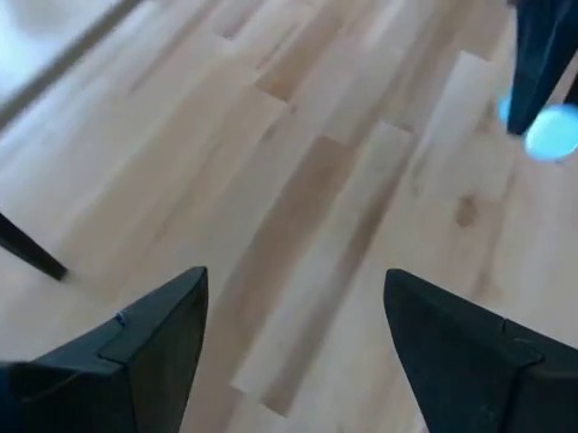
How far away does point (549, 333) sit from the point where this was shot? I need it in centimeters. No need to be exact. It's about 31 centimeters away.
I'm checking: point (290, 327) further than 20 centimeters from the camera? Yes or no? Yes.
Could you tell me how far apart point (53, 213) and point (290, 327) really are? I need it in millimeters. Roughly 216 millimeters.
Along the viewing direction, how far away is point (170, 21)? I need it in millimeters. Point (170, 21) sits about 423 millimeters away.
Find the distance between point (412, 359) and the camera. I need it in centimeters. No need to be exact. Roughly 9 centimeters from the viewpoint.
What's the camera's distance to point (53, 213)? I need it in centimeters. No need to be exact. 31 centimeters or so.
